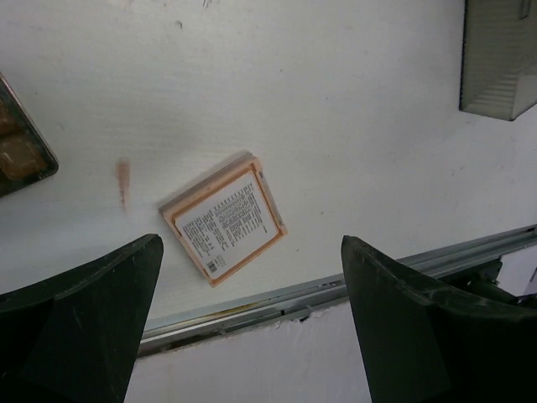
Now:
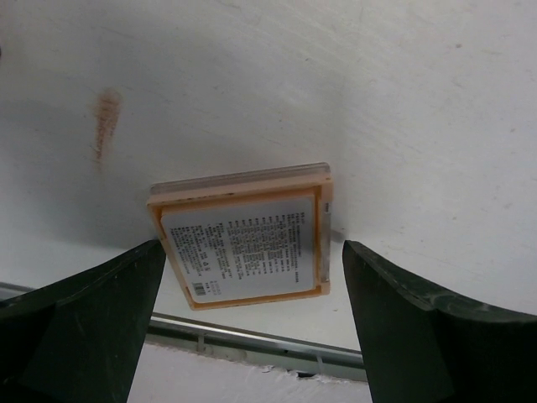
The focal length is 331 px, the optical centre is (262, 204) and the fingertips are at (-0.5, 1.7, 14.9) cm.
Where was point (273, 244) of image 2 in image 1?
[243, 211]
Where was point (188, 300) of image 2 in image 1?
[207, 280]
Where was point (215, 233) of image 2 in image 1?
[208, 219]
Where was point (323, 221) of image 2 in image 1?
[263, 184]
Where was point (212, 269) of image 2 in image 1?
[215, 247]
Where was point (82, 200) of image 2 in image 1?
[118, 238]
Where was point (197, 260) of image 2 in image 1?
[204, 244]
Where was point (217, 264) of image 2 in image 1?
[217, 241]
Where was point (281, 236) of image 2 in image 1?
[245, 204]
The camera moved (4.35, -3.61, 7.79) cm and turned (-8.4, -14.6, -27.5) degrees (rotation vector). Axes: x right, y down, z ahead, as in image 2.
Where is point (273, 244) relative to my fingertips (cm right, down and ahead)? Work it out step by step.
In image 1: (243, 211)
Lens distortion: small
Without the rotation = (243, 211) rotated by (8.4, 14.6, 27.5) degrees = (336, 174)
Shift in y = 174 - 244 = -70 px
Pixels from centre = 174 - 204 = -30 px
Depth = (focal length × move down - pixels from centre × move ahead) / shift = (331 × (-3.61) - (-30) × 7.79) / (-70) = (-1194.91 - (-233.7)) / (-70) = -961.21 / (-70) = 13.7 cm
Right of the camera = (x - centre x) × depth / focal length = (273 - 262) × 13.7 / 331 = 0.5 cm
Down from the camera = (y - centre y) × depth / focal length = (244 - 204) × 13.7 / 331 = 1.7 cm
Offset = (right, down, depth) - fingertips = (0.5, 1.7, 13.7) - (-0.5, 1.7, 14.9) = (1.0, 0.0, -1.2) cm
Would closing now pinch that exact spot? yes
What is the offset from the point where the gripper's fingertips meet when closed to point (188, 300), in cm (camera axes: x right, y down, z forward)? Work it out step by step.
In image 1: (207, 280)
Lens distortion: small
Without the rotation = (207, 280) rotated by (8.4, 14.6, 27.5) degrees = (273, 218)
Shift in x = 273 - 188 = 85 px
Pixels from centre = 273 - 262 = 11 px
Depth = (focal length × move right - pixels from centre × move ahead) / shift = (331 × 4.35 - 11 × 7.79) / 85 = (1439.85 - 85.69) / 85 = 1354.16 / 85 = 15.9 cm
Right of the camera = (x - centre x) × depth / focal length = (188 - 262) × 15.9 / 331 = -3.6 cm
Down from the camera = (y - centre y) × depth / focal length = (300 - 204) × 15.9 / 331 = 4.6 cm
Offset = (right, down, depth) - fingertips = (-3.6, 4.6, 15.9) - (-0.5, 1.7, 14.9) = (-3.1, 2.9, 1.0) cm
Would closing now pinch that exact spot? no
